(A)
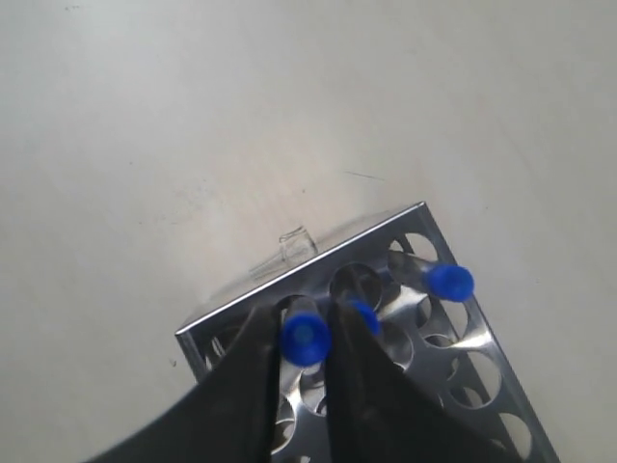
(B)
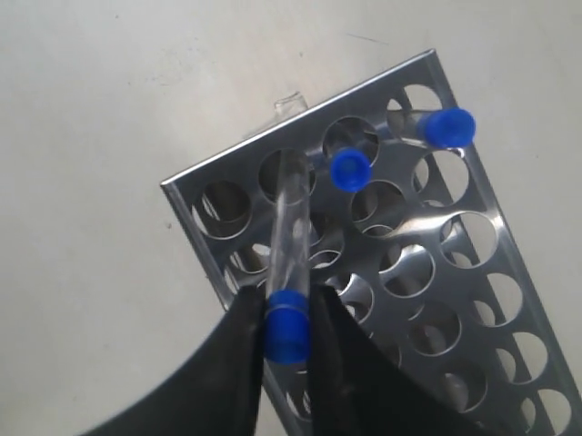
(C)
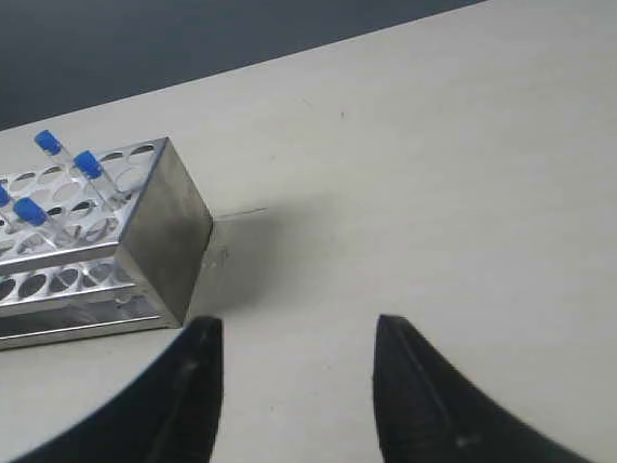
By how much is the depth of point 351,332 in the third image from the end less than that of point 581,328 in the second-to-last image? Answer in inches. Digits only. 6.9
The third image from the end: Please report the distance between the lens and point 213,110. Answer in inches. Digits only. 10.6
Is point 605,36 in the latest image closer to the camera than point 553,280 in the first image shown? no
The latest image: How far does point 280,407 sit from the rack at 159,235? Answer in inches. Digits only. 5.4
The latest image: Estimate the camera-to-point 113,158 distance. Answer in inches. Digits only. 15.2
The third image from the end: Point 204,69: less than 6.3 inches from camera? no
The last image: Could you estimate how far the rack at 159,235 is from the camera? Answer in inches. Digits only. 13.9
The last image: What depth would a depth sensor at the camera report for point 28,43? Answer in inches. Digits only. 32.5
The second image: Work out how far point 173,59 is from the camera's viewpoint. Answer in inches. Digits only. 9.2
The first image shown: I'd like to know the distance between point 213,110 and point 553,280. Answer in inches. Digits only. 8.7
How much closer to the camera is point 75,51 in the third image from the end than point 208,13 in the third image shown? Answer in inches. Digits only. 20.7
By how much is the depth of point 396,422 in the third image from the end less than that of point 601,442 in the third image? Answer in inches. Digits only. 6.7
